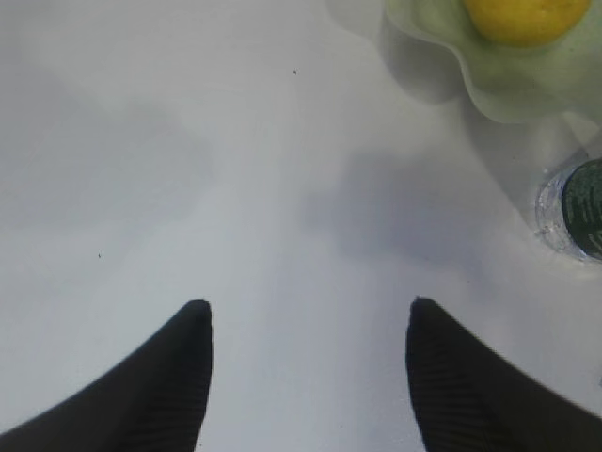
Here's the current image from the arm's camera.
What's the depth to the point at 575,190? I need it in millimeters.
Looks like 238 millimeters.
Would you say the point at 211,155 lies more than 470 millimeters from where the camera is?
no
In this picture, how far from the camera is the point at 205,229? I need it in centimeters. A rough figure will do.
Maybe 25 centimeters.
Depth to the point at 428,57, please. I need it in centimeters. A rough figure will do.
The point at 428,57 sits about 28 centimeters away.
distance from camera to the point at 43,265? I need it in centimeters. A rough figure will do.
Depth: 24 centimeters.
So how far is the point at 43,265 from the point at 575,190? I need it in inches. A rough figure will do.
Roughly 11 inches.
